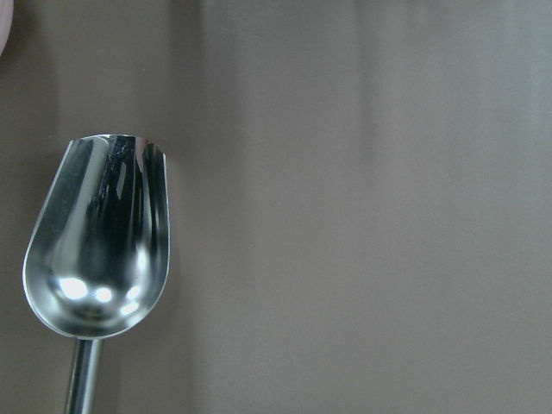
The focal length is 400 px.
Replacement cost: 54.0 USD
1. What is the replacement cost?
54.0 USD
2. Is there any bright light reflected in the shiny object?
Yes, there is.
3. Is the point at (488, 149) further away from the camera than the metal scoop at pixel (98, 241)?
yes
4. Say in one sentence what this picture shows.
A shiny metal scoop lies on a plain grey-brown surface, with the edge of a pale pinkish object just visible in the top left corner.
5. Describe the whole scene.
A polished metal scoop lies on the left side of a plain grey-brown surface, its open end pointing up and its handle running out of the bottom of the picture. A small part of a pale pinkish object shows in the top left corner. The rest of the surface is empty, with soft shadows across it.
